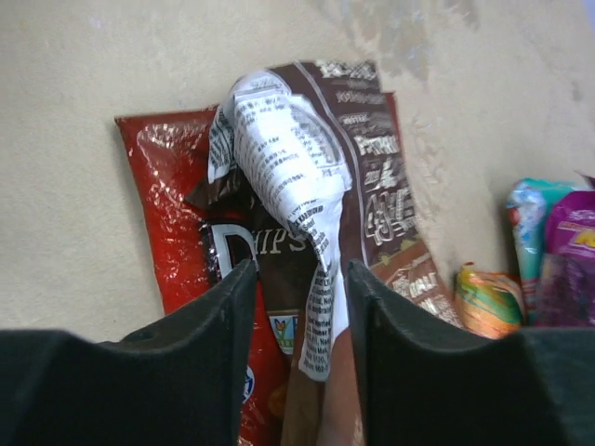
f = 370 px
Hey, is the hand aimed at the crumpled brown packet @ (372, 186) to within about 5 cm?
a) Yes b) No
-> a
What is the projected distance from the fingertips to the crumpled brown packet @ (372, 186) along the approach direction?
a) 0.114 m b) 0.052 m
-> b
